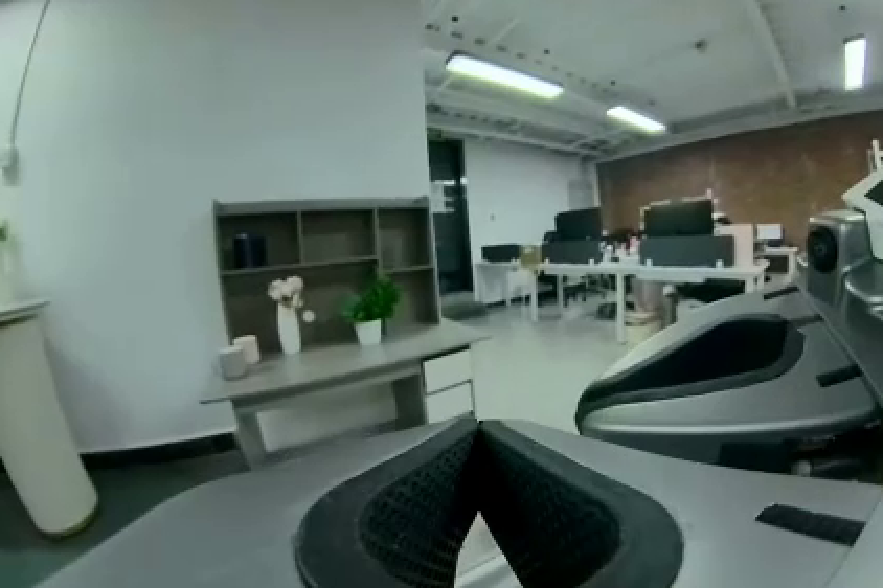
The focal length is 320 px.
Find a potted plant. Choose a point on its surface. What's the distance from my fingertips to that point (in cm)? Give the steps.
Where the fingertips would meet: pixel (490, 413), depth ≈ 11.0 cm
Potted plant: pixel (371, 306), depth ≈ 116.1 cm
Ahead = object depth - fingertip depth = 116.1 - 11.0 = 105.1 cm
Right of the fingertips ≈ -37.6 cm
Down from the fingertips ≈ 9.2 cm
Distance = sqrt(ahead^2 + right^2 + down^2) = sqrt(105.1^2 + (-37.6)^2 + 9.2^2) = 112.0 cm
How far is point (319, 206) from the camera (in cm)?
118.5
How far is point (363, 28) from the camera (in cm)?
131.4
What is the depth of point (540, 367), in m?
2.56
